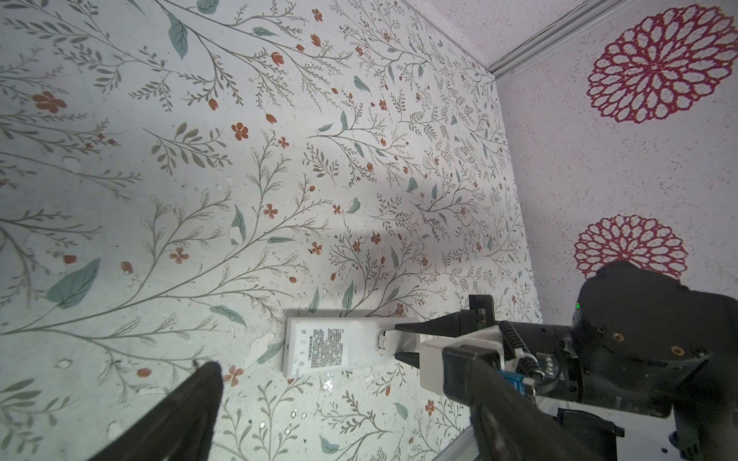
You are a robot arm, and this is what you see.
what is distance of the spot at pixel (118, 360) to the camera I'd estimate 17.7 centimeters.
Which one's further back, the spot at pixel (124, 141) or the spot at pixel (519, 63)? The spot at pixel (519, 63) is farther.
If I'm looking through this camera, how far away is the spot at pixel (54, 306)? Maybe 16.3 centimeters.
What depth does the camera see the spot at pixel (166, 287) at? Its depth is about 20.0 centimeters.
How distant is the spot at pixel (166, 287) from the spot at pixel (519, 63)? Around 93.9 centimeters.
How far is it from the spot at pixel (198, 68) over to the spot at pixel (152, 124)? I'd say 7.1 centimeters.
